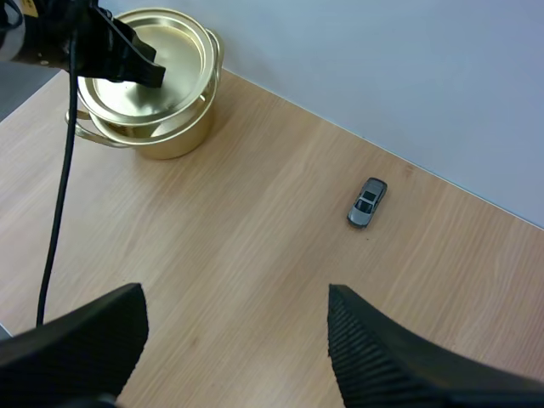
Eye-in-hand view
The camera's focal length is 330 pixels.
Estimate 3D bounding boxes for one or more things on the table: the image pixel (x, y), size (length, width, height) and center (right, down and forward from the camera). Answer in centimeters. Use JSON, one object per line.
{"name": "gray toy car", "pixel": [361, 213], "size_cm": [6.4, 2.6, 2.1], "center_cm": [11.4, 0.0, 39.6]}

